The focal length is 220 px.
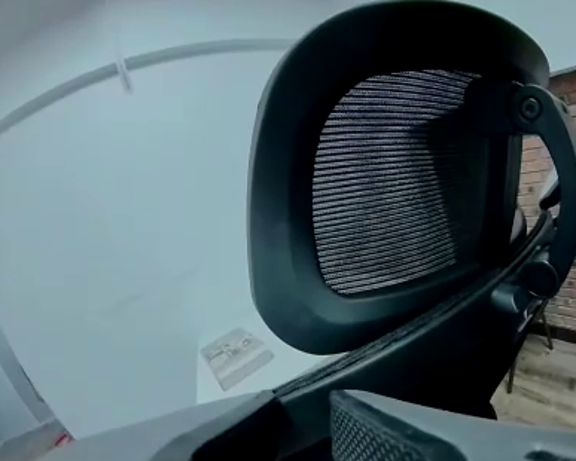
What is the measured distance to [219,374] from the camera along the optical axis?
54.8 centimetres

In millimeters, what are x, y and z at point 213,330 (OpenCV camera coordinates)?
(-359, 460, 962)

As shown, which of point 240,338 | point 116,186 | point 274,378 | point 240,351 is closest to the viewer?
point 274,378

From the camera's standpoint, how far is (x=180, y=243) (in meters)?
0.968

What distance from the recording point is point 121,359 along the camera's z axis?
0.797m

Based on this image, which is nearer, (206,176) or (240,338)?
(240,338)

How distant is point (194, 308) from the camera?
3.123 feet

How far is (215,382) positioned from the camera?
535 mm

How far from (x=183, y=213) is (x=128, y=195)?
26.1 centimetres

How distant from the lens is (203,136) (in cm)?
105.1

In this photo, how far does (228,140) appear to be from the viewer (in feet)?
3.582

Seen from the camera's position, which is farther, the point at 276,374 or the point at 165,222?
the point at 165,222

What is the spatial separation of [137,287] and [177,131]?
732 mm

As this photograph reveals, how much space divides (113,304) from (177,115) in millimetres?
911

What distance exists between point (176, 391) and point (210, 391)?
58.8cm

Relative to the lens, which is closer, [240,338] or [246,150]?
[240,338]

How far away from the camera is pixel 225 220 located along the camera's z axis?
3.445ft

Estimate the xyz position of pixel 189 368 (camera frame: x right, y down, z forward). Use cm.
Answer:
(-48.7, 63.5, 89.9)

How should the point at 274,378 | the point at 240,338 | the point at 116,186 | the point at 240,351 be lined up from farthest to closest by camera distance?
the point at 116,186
the point at 240,338
the point at 240,351
the point at 274,378

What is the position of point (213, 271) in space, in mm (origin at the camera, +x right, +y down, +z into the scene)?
(-345, 180, 1005)

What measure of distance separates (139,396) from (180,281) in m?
0.618

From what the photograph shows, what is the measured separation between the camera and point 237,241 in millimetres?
1059

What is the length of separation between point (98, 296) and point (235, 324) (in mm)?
635
